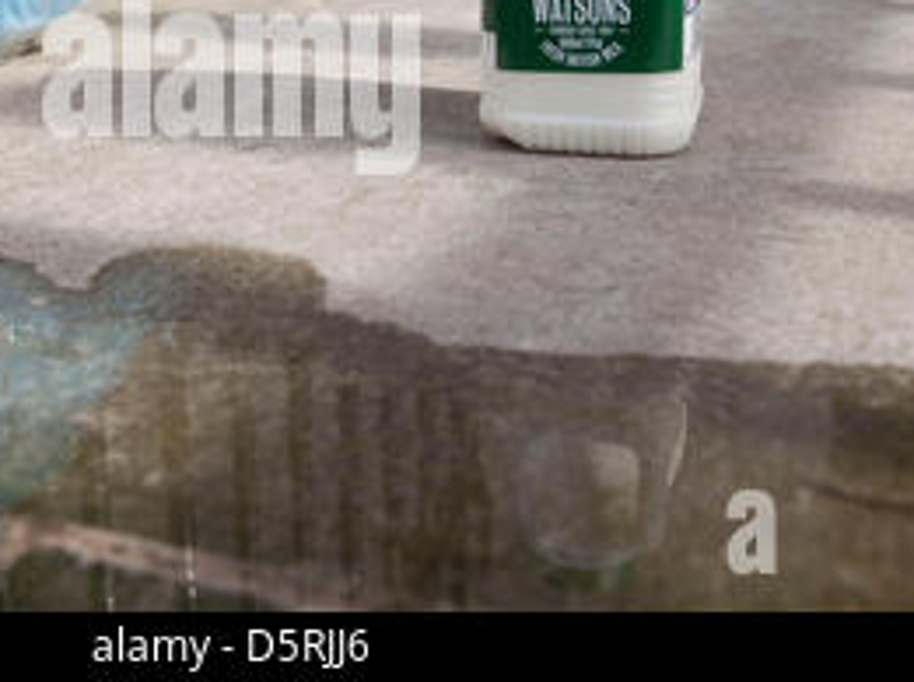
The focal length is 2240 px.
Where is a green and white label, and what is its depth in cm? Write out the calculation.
Pixel: (593, 1)
Opposite edges: (485, 1), (698, 5)
Apparent size = sqrt((698 - 485)^2 + (5 - 1)^2) = 213 px
Physical size: about 7.4 cm
Distance from the camera = focal length * physical size / apparent size = 2240 * 7.4 / 213 = 77.8 cm
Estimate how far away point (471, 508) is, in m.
0.575
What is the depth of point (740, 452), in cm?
59.4
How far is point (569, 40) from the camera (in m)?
0.781
